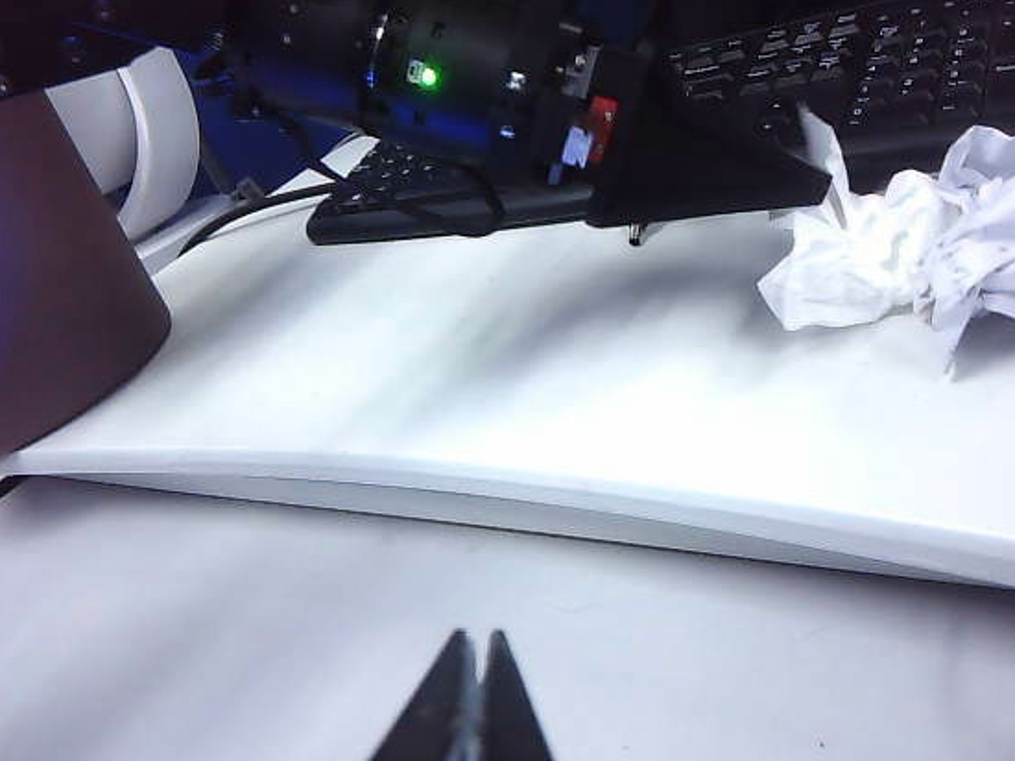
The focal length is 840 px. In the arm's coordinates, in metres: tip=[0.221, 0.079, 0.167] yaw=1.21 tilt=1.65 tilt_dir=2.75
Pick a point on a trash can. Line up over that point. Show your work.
Trash can: at (28, 283)
Where the gripper would land: below the picture
Gap right in the picture: about -0.287 m
Gap up in the picture: about 0.324 m
Picture right, in the arm's axes = (cos(yaw), sin(yaw)) = (cos(1.21), sin(1.21)) = (0.353, 0.936)
Picture up, in the arm's axes = (-sin(yaw), cos(yaw)) = (-0.936, 0.353)
Move = gap right * picture right + gap up * picture up = -0.287 * (0.353, 0.936) + 0.324 * (-0.936, 0.353) = (-0.405, -0.154) m
New position = tip + move = (0.221, 0.079) + (-0.405, -0.154) = (-0.184, -0.075) m
Distance to move = sqrt((-0.405)^2 + (-0.154)^2) = 0.433 m
Lined up already (within 0.02 m)? 0.433 >= 0.02, so no
